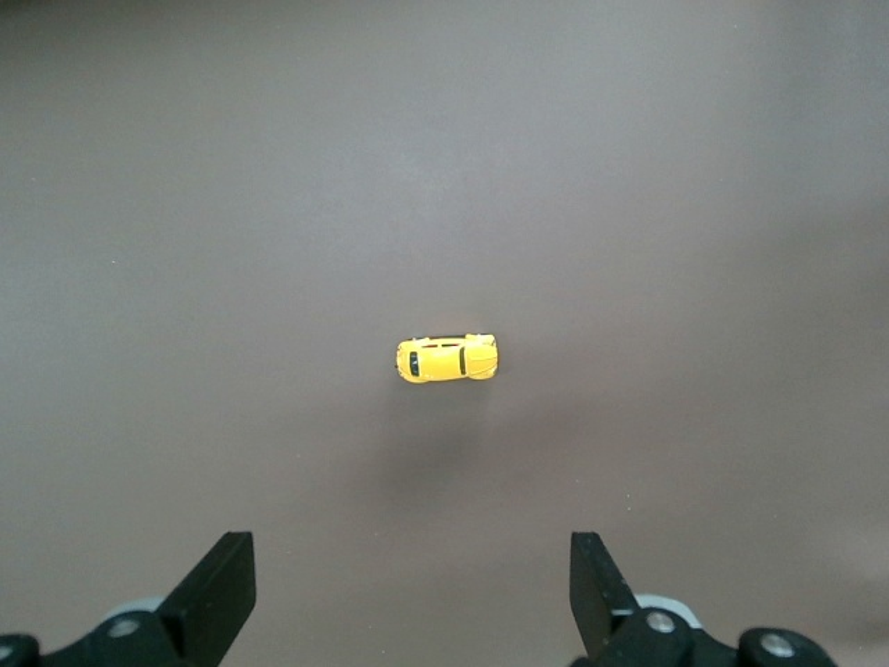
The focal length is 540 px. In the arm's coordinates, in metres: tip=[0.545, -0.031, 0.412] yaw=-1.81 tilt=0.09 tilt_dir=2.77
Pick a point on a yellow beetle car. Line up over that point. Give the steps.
Yellow beetle car: pixel (434, 357)
Spot straight below the gripper: (443, 329)
Gap right in the picture ≈ -0.011 m
Gap up in the picture ≈ -0.024 m
Picture right, in the arm's axes = (cos(yaw), sin(yaw)) = (cos(-1.81), sin(-1.81)) = (-0.237, -0.972)
Picture up, in the arm's axes = (-sin(yaw), cos(yaw)) = (0.972, -0.237)
Move = gap right × picture right + gap up × picture up = -0.011 × (-0.237, -0.972) + (-0.024) × (0.972, -0.237) = (-0.021, 0.016) m
New position = tip + move = (0.545, -0.031) + (-0.021, 0.016) = (0.524, -0.015) m
Distance to move = √((-0.021)² + 0.016²) = 0.026 m
Lined up already (within 0.02 m)? 0.026 ≥ 0.02, so no
